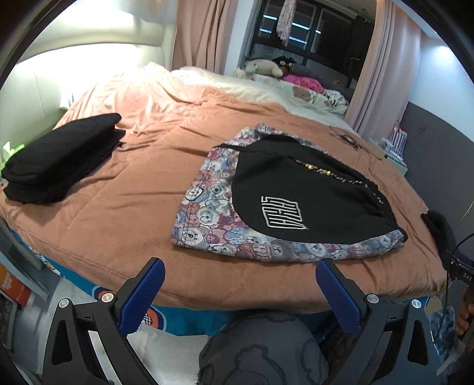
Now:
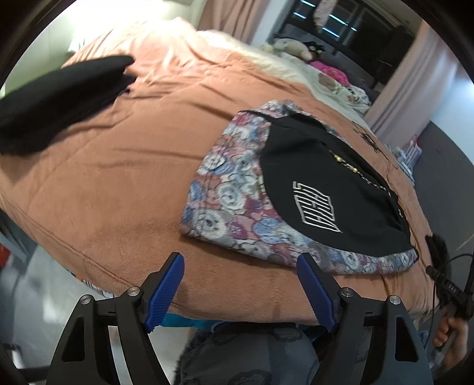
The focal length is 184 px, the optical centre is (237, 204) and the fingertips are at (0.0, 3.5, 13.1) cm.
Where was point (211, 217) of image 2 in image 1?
[192, 232]
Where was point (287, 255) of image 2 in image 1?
[251, 251]
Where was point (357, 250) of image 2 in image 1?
[326, 241]
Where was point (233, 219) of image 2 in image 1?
[209, 232]
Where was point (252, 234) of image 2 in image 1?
[223, 239]
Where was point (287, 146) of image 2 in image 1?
[255, 168]
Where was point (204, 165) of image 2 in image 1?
[186, 197]
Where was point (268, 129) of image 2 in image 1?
[237, 158]
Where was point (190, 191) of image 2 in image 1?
[177, 217]
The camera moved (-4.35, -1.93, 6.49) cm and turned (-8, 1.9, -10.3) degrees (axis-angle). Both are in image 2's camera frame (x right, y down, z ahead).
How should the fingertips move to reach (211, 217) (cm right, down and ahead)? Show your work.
Match in image 1: (192, 232)
Lens distortion: too large to triangulate
Depth by eye: about 15.9 cm
Right of the camera = (x - centre x) * depth / focal length = (211 - 237) * 15.9 / 184 = -2.2 cm
Down from the camera = (y - centre y) * depth / focal length = (217 - 204) * 15.9 / 184 = 1.1 cm
From the fingertips = (right, down, depth) - fingertips = (-2.2, 1.1, 15.9) - (0.0, 3.5, 13.1) = (-2.2, -2.4, 2.8) cm
Is that point where the fingertips would close? no
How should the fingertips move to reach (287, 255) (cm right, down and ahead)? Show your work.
Match in image 1: (251, 251)
Lens distortion: small
Without the rotation = (251, 251) rotated by (8, -1.9, 10.3) degrees = (238, 226)
Parallax in x = 238 - 287 = -49 px
Pixels from centre = 238 - 237 = 1 px
Depth = (focal length * move right - pixels from centre * move ahead) / parallax = (184 * (-4.35) - 1 * 6.49) / (-49) = (-800.4 - 6.49) / (-49) = -806.89 / (-49) = 16.5 cm
Right of the camera: about 4.7 cm
Down from the camera: about 4.8 cm
From the fingertips = (right, down, depth) - fingertips = (4.7, 4.8, 16.5) - (0.0, 3.5, 13.1) = (4.7, 1.3, 3.4) cm
Is that point where the fingertips would close? no
